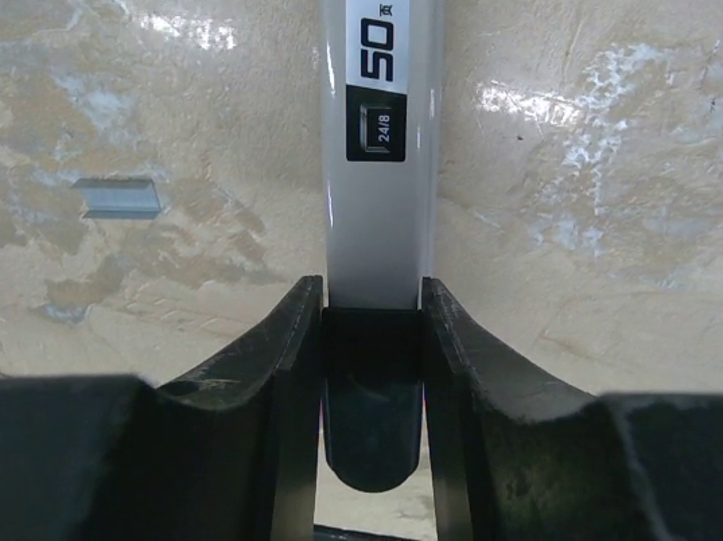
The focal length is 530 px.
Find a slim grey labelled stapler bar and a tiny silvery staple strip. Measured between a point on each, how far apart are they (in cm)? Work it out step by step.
Slim grey labelled stapler bar: at (381, 97), depth ≈ 11.3 cm
Tiny silvery staple strip: at (119, 198), depth ≈ 18.5 cm
Difference across the image ≈ 9.4 cm
Depth difference = 18.5 - 11.3 = 7.2 cm
Straight-line distance = √(difference across the image² + depth difference²) = √(9.4² + 7.2²) = 11.8 cm
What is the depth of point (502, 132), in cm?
16.5
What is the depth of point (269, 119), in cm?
16.6
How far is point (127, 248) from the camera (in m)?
0.20
